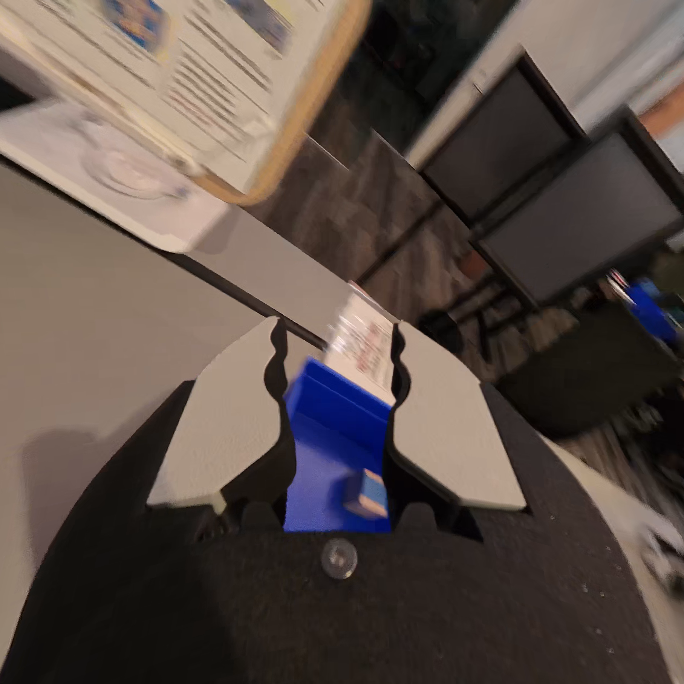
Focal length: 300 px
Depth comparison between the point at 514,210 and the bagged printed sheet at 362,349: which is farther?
the point at 514,210
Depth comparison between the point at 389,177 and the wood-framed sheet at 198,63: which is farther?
the point at 389,177
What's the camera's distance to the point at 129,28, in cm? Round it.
25 centimeters
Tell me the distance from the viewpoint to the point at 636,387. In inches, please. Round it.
37 inches
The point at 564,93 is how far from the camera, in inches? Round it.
116 inches
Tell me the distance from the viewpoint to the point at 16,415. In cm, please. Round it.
25 centimeters
